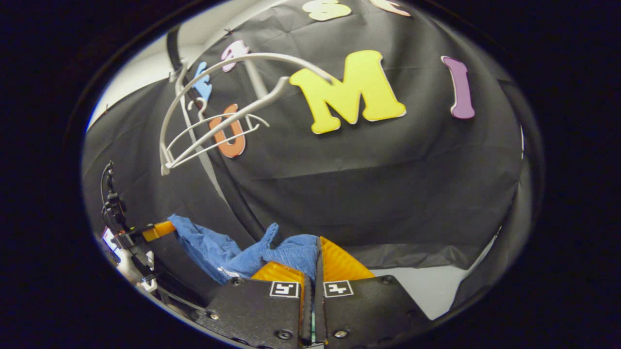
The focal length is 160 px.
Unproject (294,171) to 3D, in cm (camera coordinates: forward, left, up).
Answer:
(68.4, 7.9, 3.3)

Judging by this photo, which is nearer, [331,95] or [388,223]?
[331,95]

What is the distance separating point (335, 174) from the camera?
2.014ft

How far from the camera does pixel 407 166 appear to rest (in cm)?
48.9

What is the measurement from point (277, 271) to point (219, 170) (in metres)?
1.046

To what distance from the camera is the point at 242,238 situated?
99.9 cm

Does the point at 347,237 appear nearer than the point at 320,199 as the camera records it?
No

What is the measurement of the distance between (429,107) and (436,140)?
13.5 centimetres

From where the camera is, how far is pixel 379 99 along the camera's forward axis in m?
0.406

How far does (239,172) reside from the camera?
836mm

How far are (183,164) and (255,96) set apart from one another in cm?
69.7

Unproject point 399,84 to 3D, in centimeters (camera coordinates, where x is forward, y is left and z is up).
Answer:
(35.2, -28.6, 34.9)

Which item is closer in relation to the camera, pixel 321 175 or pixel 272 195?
pixel 321 175

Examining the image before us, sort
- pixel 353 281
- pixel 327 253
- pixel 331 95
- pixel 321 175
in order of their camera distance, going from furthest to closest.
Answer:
pixel 321 175, pixel 331 95, pixel 327 253, pixel 353 281

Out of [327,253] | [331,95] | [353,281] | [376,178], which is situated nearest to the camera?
[353,281]

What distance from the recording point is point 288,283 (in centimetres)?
6.3

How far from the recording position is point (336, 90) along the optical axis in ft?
1.454

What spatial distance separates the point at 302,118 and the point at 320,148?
15.3 cm

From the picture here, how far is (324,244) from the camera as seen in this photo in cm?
12.4

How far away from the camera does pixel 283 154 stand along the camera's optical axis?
26.09 inches

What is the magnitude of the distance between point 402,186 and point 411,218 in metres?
0.245

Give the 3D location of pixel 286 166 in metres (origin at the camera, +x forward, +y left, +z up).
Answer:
(0.686, 0.114, 0.063)

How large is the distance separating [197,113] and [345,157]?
40.34 inches
